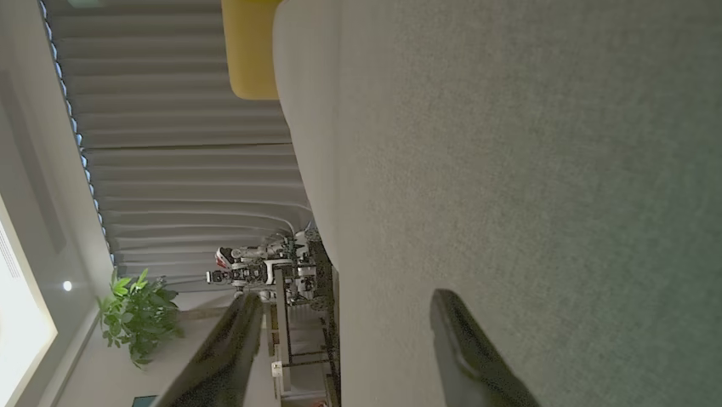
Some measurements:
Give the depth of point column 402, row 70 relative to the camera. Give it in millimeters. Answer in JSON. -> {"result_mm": 241}
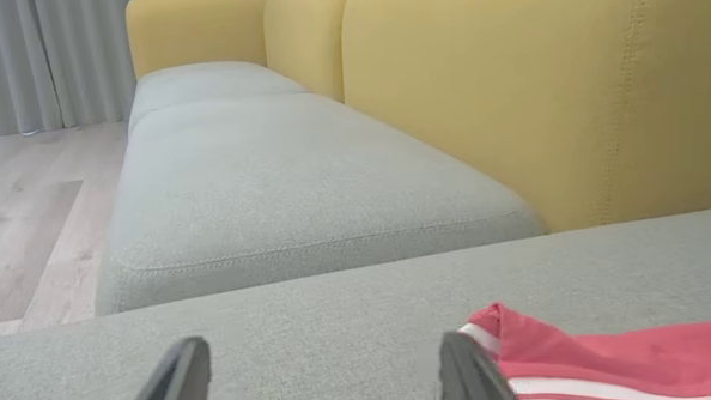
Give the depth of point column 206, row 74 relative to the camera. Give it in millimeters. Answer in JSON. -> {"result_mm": 2256}
